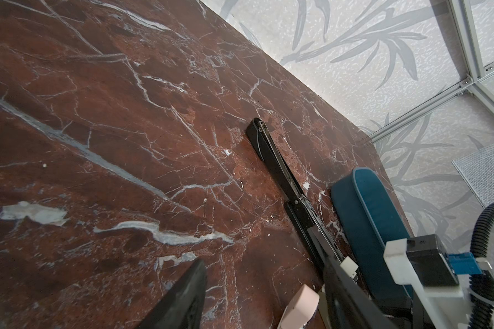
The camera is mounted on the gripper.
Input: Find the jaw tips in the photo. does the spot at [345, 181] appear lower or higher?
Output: Higher
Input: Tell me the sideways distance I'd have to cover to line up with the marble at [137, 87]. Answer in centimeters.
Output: 15.3 cm left
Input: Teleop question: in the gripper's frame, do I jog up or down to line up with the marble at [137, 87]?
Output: Up
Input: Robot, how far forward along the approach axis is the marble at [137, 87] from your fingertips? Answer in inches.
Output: Approx. 7.2 in
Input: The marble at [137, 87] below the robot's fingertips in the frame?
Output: No
